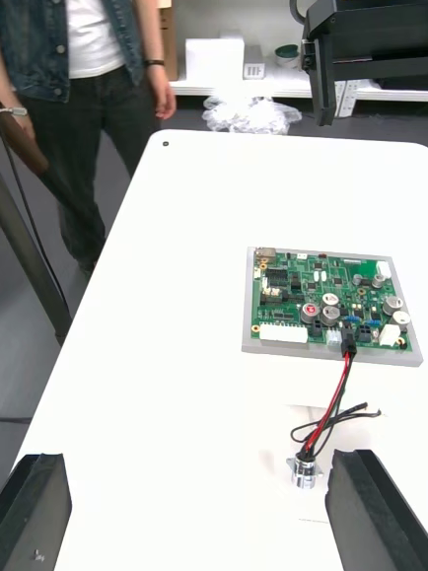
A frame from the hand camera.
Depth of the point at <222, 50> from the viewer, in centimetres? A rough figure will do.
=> Approx. 250 centimetres.
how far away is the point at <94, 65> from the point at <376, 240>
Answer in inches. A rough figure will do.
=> Approx. 33 inches.
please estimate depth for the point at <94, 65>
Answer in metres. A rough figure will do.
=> Approx. 1.02 metres.
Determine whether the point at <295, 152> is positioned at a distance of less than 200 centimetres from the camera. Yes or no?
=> Yes.
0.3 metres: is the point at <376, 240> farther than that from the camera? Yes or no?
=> Yes.
